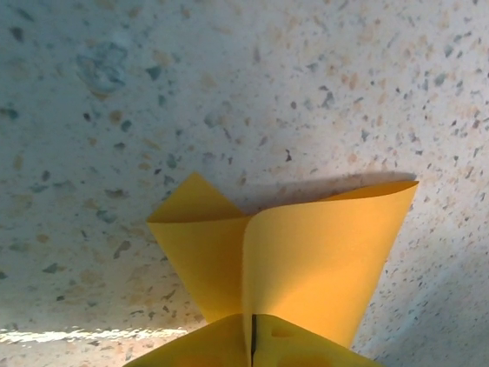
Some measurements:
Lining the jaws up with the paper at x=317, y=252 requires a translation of 0.8 inches right and 0.6 inches up.
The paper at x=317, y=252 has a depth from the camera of 4.0 inches.
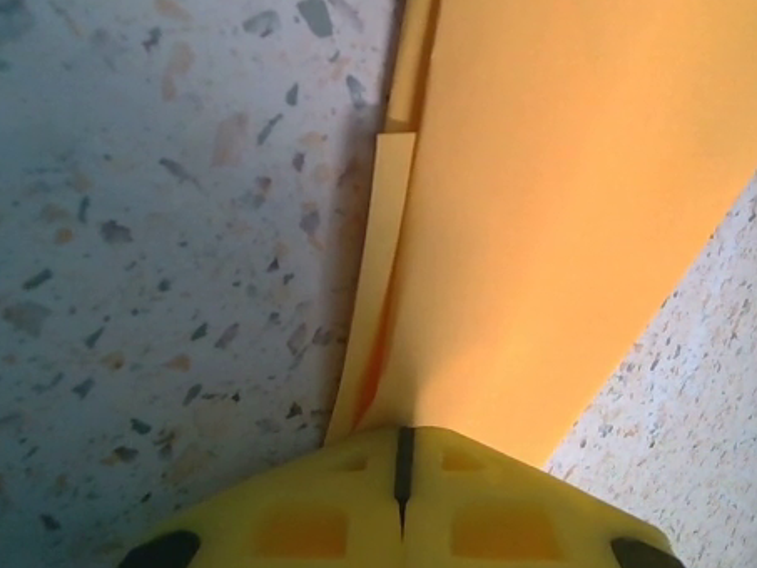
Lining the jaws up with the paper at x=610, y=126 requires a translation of 1.2 inches right and 1.7 inches up.
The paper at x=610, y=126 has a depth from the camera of 3.7 inches.
